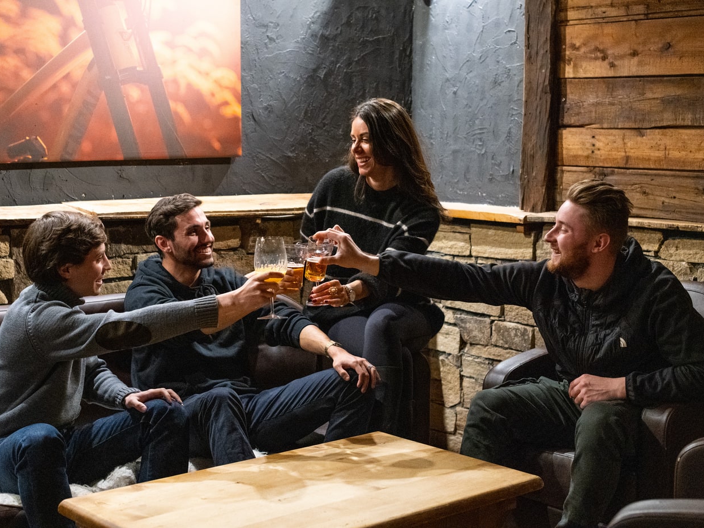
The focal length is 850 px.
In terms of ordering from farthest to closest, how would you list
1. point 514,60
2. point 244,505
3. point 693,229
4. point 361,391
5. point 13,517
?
point 514,60 > point 693,229 > point 361,391 > point 13,517 > point 244,505

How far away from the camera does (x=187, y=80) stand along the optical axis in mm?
4152

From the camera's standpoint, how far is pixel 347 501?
2080 millimetres

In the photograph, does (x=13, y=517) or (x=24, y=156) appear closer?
(x=13, y=517)

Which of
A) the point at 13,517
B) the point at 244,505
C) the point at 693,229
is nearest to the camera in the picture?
the point at 244,505

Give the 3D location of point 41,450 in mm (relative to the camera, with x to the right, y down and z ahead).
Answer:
(-872, 523, 2370)

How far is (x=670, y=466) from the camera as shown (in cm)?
255

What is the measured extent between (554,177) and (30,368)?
101 inches

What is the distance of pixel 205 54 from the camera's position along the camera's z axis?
4195 mm

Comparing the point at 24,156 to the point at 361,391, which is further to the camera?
the point at 24,156

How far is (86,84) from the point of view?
12.7 ft

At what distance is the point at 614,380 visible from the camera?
268 cm

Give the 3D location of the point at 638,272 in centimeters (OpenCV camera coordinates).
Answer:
(93, 3, 275)

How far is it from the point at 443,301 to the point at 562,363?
1581 mm

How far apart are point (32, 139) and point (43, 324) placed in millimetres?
1559

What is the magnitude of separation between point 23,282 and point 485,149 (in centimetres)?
231

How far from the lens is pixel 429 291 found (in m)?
3.00

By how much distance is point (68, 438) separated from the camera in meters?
2.66

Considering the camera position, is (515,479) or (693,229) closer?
(515,479)

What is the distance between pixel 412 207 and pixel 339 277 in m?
0.40

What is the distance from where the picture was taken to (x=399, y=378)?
122 inches

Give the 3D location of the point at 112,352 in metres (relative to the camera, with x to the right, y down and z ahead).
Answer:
(-0.87, 0.32, 3.05)

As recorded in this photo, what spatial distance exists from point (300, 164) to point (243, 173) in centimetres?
34
